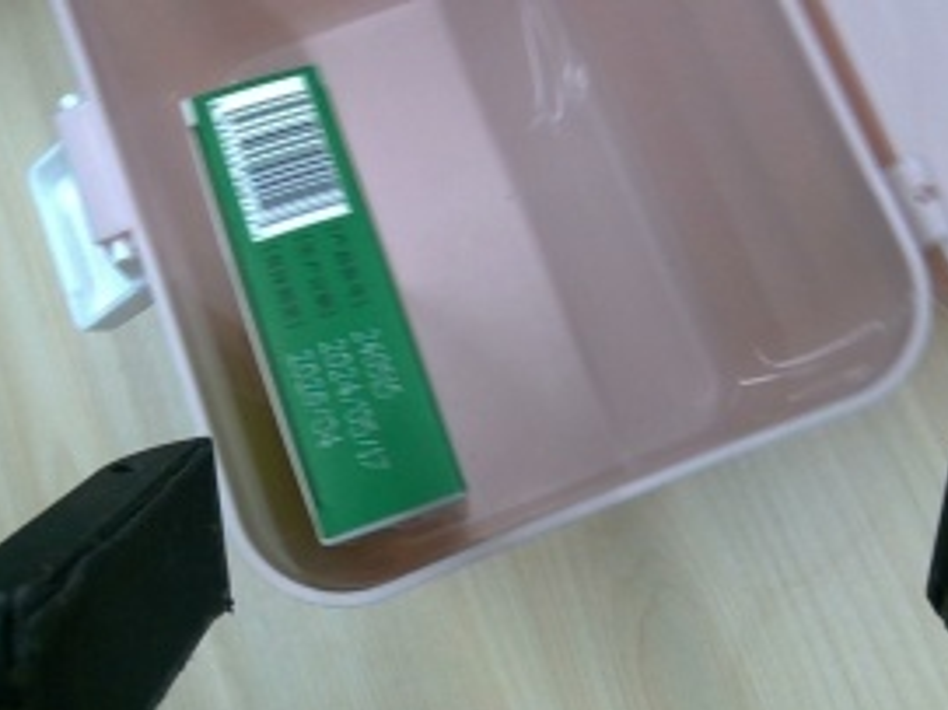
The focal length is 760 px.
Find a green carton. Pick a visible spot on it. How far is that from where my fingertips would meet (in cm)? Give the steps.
Where the fingertips would meet: pixel (566, 463), depth ≈ 11.2 cm
Green carton: pixel (327, 306), depth ≈ 14.4 cm
Ahead = object depth - fingertip depth = 14.4 - 11.2 = 3.2 cm
Right of the fingertips ≈ -4.3 cm
Down from the fingertips ≈ -2.8 cm
Straight-line distance = √(ahead² + right² + down²) = √(3.2² + (-4.3)² + (-2.8)²) = 6.0 cm
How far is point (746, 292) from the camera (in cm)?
25.3
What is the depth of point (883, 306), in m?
0.17
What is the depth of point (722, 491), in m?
0.28
